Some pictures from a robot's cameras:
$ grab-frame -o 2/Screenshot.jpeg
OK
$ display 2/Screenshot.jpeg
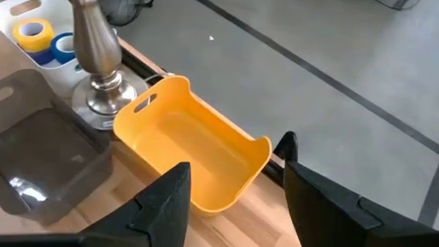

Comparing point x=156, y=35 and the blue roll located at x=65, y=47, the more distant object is point x=156, y=35.
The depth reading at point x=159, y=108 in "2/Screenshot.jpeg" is 457 millimetres.
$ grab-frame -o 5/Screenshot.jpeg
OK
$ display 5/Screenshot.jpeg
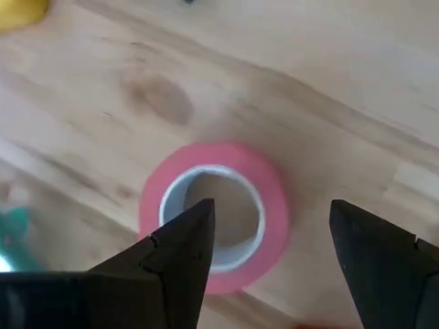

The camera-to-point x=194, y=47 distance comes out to 142 millimetres.
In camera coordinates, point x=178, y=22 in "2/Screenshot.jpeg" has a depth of 1974 millimetres.
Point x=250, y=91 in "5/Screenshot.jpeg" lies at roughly 136 millimetres from the camera.
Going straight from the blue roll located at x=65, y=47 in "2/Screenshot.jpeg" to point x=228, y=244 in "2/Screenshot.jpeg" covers 427 millimetres.
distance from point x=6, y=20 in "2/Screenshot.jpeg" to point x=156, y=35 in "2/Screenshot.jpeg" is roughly 1446 millimetres
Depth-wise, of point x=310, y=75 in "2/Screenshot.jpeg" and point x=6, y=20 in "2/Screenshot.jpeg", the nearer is point x=6, y=20 in "2/Screenshot.jpeg".
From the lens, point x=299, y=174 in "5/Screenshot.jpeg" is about 132 millimetres away.
